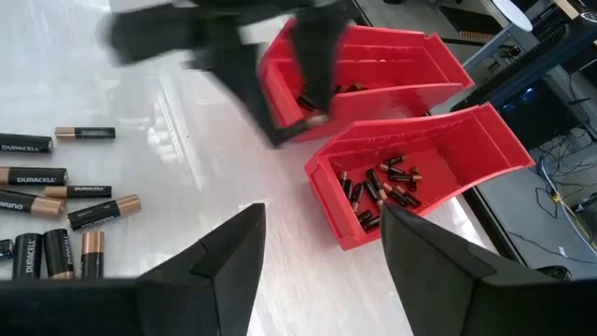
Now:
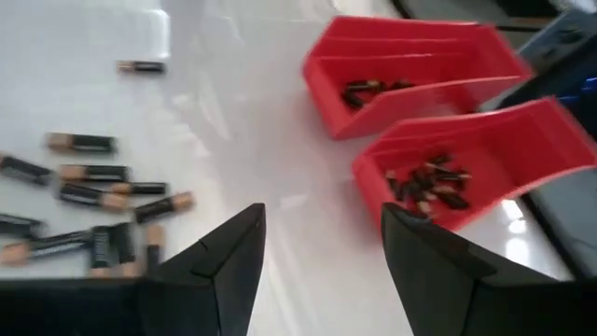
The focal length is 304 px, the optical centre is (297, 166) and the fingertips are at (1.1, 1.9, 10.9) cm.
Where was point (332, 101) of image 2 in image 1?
[287, 103]
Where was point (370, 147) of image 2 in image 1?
[325, 148]
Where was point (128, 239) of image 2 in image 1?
[62, 247]
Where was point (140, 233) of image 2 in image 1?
[76, 240]
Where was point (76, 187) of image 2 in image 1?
[2, 191]
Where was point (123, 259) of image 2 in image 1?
[56, 270]
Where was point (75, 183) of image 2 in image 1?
[1, 187]
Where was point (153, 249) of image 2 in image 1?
[93, 257]
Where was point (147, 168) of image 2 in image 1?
[91, 171]
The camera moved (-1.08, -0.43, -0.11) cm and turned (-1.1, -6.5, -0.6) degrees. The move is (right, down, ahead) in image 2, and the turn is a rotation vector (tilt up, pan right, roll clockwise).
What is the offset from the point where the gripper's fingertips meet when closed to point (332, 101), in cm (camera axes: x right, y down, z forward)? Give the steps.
Same point in image 1: (287, 103)
Lens distortion: small
Corrected for the turn = (287, 103) rotated by (1.1, 6.5, 0.6) degrees = (322, 97)
Shift in x = 322 - 332 = -10 px
Pixels from centre = 322 - 297 = 25 px
Depth = (focal length * move right - pixels from centre * move ahead) / shift = (304 * (-1.08) - 25 * (-0.11)) / (-10) = (-328.32 - (-2.75)) / (-10) = -325.57 / (-10) = 32.6 cm
Right of the camera = (x - centre x) * depth / focal length = (332 - 297) * 32.6 / 304 = 3.8 cm
Down from the camera = (y - centre y) * depth / focal length = (101 - 166) * 32.6 / 304 = -7.0 cm
From the fingertips = (right, down, depth) - fingertips = (3.8, -7.0, 32.6) - (1.1, 1.9, 10.9) = (2.7, -8.9, 21.7) cm
Between the fingers? no
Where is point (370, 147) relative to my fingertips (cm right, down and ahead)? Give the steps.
Same point in image 1: (325, 148)
Lens distortion: small, but the parallax is too slight for a reliable depth
Depth by eye ~ 29.1 cm
Right of the camera = (x - centre x) * depth / focal length = (370 - 297) * 29.1 / 304 = 7.0 cm
Down from the camera = (y - centre y) * depth / focal length = (147 - 166) * 29.1 / 304 = -1.8 cm
From the fingertips = (right, down, depth) - fingertips = (7.0, -1.8, 29.1) - (1.1, 1.9, 10.9) = (5.9, -3.7, 18.2) cm
Between the fingers? no
